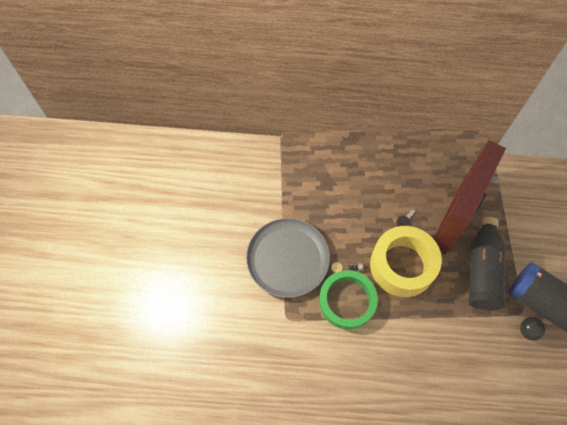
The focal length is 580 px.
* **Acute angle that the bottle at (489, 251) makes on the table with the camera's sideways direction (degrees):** 80
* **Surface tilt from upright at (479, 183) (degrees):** 90
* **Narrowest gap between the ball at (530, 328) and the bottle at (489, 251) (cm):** 4
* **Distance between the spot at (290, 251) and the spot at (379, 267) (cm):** 17
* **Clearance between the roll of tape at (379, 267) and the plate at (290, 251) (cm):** 7
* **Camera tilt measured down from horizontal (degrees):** 66
